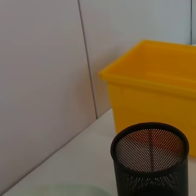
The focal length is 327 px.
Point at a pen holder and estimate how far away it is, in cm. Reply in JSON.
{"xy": [150, 161], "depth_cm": 39.6}
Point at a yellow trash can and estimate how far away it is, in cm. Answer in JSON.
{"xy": [187, 98], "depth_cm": 41.6}
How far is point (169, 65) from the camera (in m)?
0.551
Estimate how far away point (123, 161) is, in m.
0.374
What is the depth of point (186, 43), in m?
0.869
